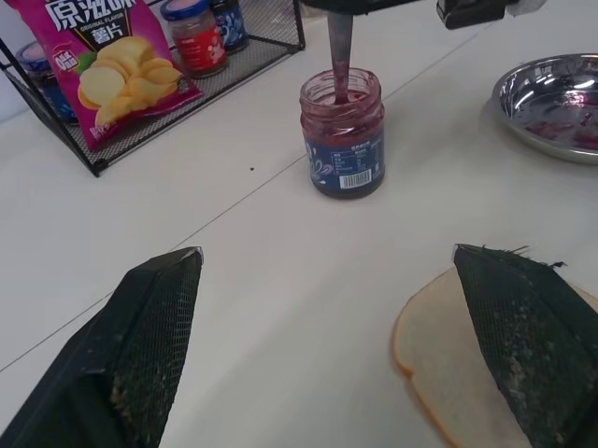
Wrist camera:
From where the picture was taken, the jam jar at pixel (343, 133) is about 23.9 centimeters away.
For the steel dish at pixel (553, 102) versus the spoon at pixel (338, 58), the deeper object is the steel dish.
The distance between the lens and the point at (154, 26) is 36.6 centimeters.
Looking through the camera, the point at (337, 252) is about 25.4 centimeters away.
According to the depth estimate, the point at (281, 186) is 31.1 centimeters from the camera.
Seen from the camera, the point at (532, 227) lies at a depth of 23.9 centimeters.
